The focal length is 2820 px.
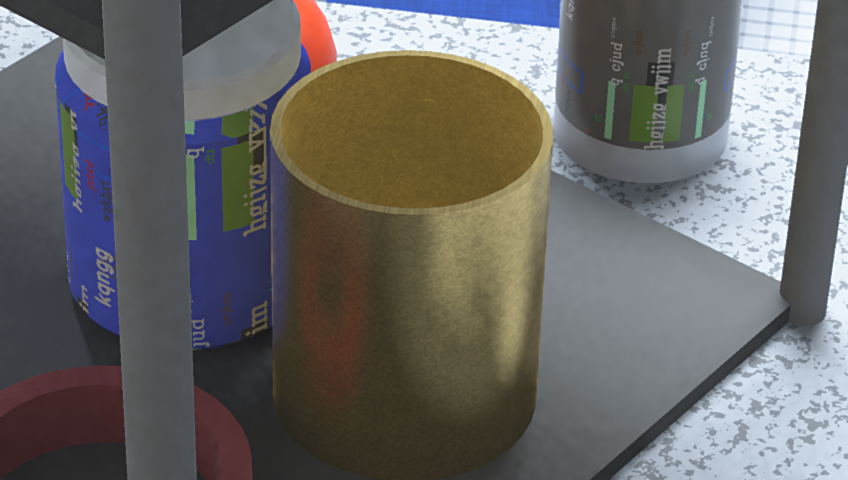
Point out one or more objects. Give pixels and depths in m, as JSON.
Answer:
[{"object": "mug", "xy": [408, 289], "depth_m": 0.834}]

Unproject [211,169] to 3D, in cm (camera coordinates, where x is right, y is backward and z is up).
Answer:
(-6.6, -87.8, 2.2)

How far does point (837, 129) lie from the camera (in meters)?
0.909

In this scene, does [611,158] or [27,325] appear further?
[611,158]

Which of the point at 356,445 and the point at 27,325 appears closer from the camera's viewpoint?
the point at 356,445

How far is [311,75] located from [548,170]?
8.2 cm

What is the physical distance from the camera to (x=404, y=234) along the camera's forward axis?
32.34 inches

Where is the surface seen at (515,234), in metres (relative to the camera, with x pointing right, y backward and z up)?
(0.027, -0.839, 0.002)

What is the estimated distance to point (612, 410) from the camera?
910 millimetres

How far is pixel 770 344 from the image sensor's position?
3.120ft

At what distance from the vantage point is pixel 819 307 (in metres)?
0.956

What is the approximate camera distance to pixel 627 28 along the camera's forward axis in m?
0.983

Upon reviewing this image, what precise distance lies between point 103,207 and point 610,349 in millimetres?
175

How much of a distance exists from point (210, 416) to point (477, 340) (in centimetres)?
8.6

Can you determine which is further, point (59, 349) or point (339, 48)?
point (339, 48)

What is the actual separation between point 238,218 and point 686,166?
0.201 m

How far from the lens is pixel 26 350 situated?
927 mm

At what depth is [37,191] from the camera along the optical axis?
99.6cm
